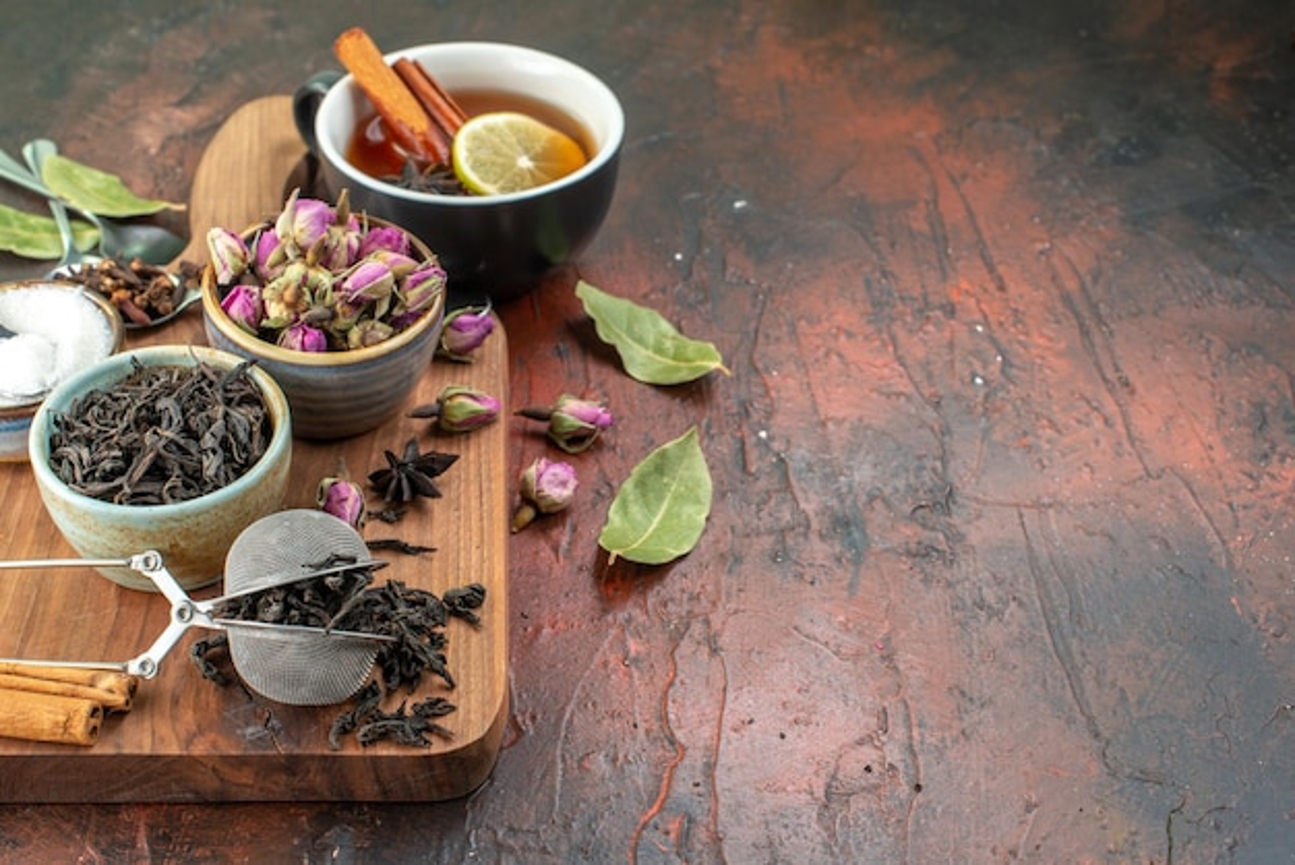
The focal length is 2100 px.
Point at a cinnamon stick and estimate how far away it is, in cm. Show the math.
Pixel: (389, 98)
Opposite edges: (342, 34), (439, 162)
Apparent size = sqrt((439 - 342)^2 + (162 - 34)^2) = 161 px
Real size: about 5.5 cm
Distance from the camera = focal length * real size / apparent size = 2100 * 5.5 / 161 = 71.7 cm
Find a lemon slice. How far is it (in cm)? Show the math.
Pixel: (512, 154)
Opposite edges: (452, 152), (584, 154)
Apparent size = sqrt((584 - 452)^2 + (154 - 152)^2) = 132 px
Real size: about 4.5 cm
Distance from the camera = focal length * real size / apparent size = 2100 * 4.5 / 132 = 71.6 cm
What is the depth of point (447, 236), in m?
0.69
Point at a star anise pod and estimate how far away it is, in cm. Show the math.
Pixel: (410, 472)
Opposite edges: (373, 485), (458, 458)
Apparent size = sqrt((458 - 373)^2 + (485 - 458)^2) = 89 px
Real size: about 2.7 cm
Distance from the camera = focal length * real size / apparent size = 2100 * 2.7 / 89 = 63.7 cm
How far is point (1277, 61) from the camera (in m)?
0.88
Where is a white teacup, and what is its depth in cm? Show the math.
Pixel: (493, 220)
Opposite edges: (298, 125), (609, 199)
Apparent size = sqrt((609 - 298)^2 + (199 - 125)^2) = 320 px
Real size: about 10.7 cm
Distance from the camera = focal length * real size / apparent size = 2100 * 10.7 / 320 = 70.2 cm
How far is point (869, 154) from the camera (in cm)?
82.5
